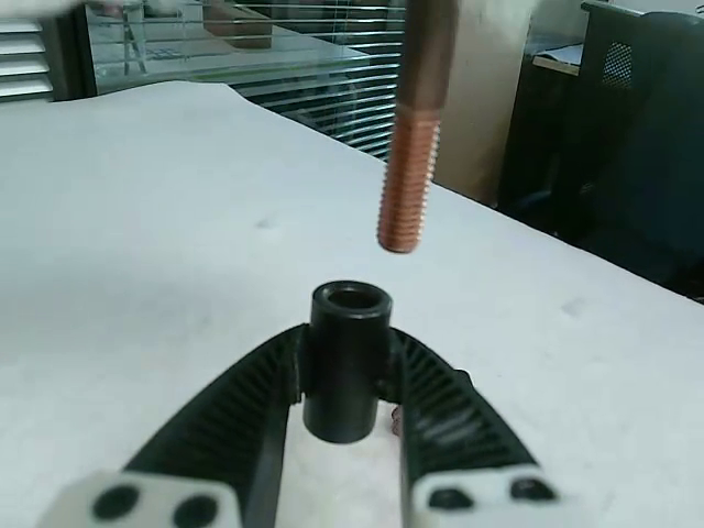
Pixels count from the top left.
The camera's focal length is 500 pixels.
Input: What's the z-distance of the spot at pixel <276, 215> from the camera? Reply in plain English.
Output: About 43.0 cm from the camera.
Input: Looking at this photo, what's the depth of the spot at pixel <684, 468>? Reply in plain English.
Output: Somewhere near 25.7 cm.
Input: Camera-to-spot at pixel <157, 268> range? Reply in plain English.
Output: Around 34.7 cm.
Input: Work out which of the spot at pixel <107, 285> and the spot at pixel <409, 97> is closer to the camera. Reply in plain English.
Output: The spot at pixel <409, 97> is in front.
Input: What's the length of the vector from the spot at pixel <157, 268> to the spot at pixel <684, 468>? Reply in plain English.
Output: Around 33.4 cm.
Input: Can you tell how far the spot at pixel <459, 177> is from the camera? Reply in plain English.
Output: It's roughly 116.1 cm from the lens.
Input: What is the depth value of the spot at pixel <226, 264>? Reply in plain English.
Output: 36.1 cm, roughly.
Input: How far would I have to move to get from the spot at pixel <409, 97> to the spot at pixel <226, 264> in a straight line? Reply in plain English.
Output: roughly 28.6 cm
